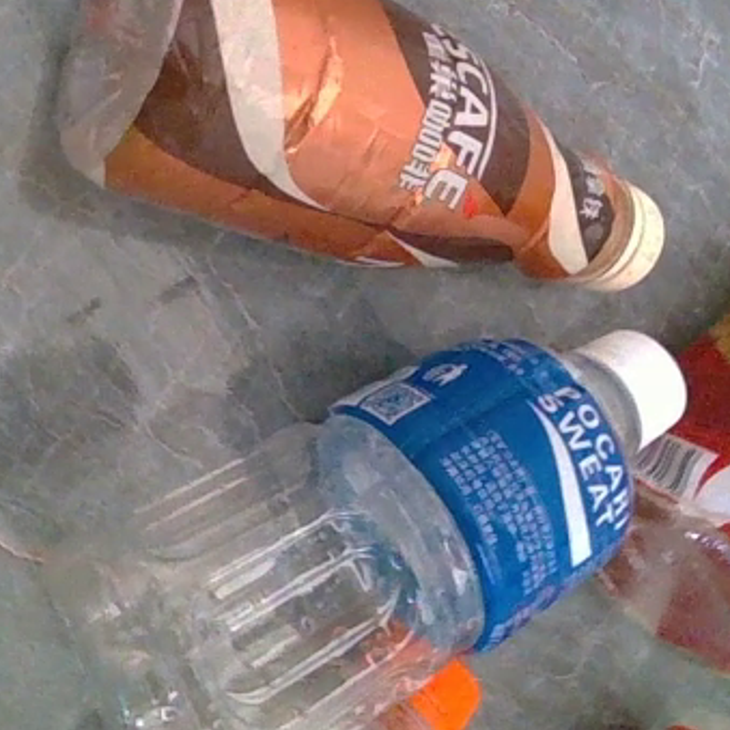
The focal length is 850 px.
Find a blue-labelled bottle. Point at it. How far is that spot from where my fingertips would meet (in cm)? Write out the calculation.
Where the fingertips would meet: pixel (327, 580), depth ≈ 9.4 cm
Blue-labelled bottle: pixel (263, 608), depth ≈ 15.4 cm
Forward = object depth − fingertip depth = 15.4 − 9.4 = 6.0 cm
Right of the fingertips ≈ -1.1 cm
Down from the fingertips ≈ 2.8 cm
Distance = √(forward² + right² + down²) = √(6.0² + (-1.1)² + 2.8²) = 6.7 cm
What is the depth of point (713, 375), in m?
0.250
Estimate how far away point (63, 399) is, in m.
0.192
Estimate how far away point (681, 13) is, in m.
0.289
